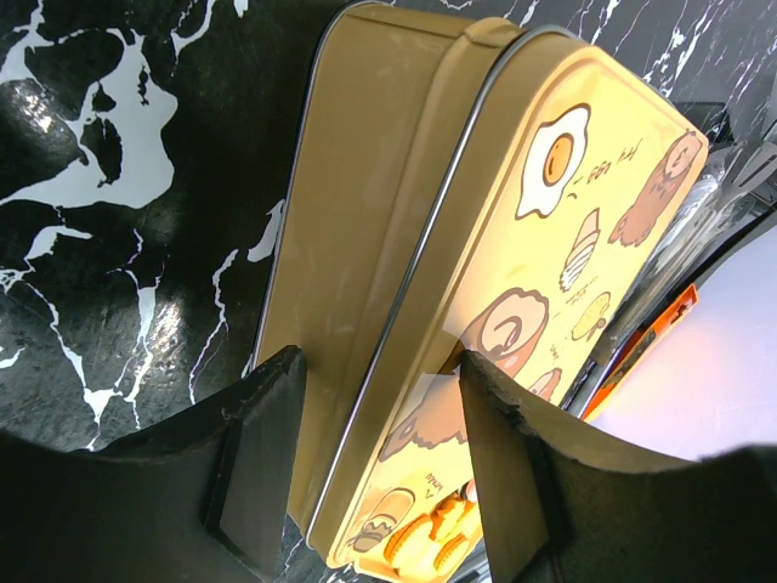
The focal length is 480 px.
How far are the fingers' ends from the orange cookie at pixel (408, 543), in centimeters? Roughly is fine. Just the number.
28
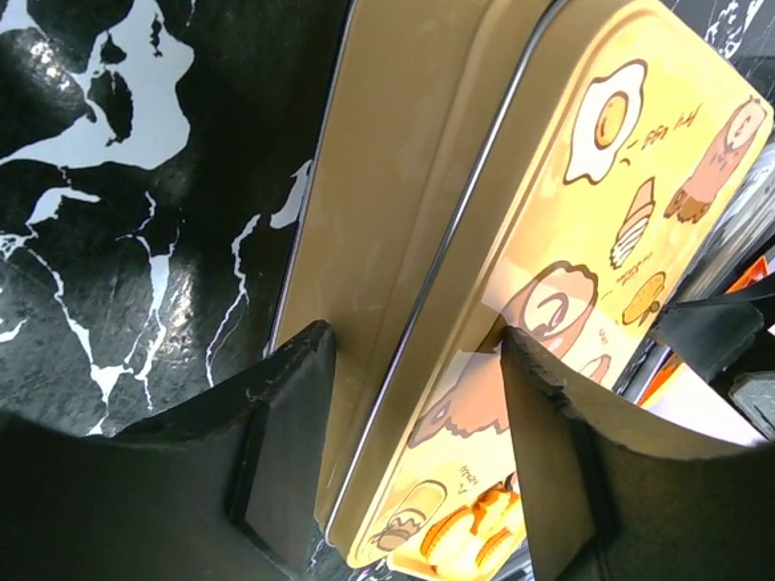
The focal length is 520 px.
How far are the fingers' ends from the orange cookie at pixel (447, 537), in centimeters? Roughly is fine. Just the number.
28
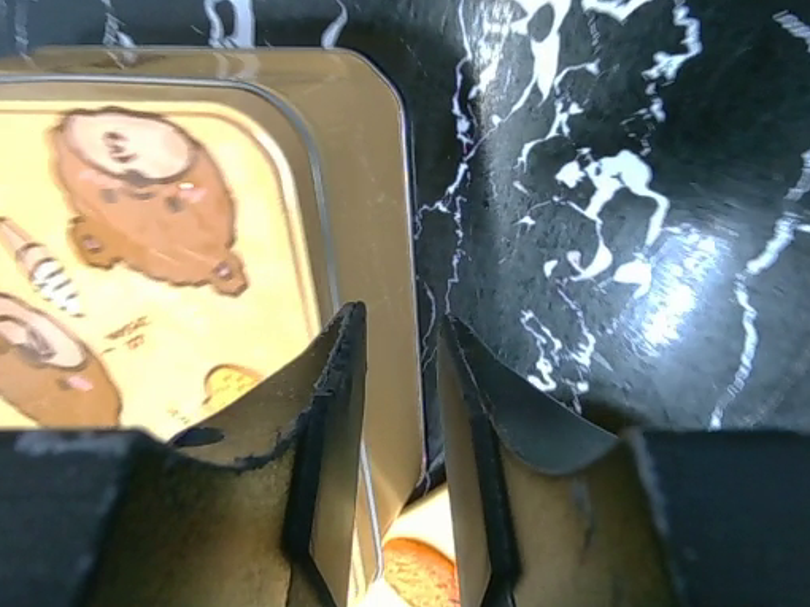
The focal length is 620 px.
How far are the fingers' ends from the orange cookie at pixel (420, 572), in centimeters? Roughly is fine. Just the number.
18
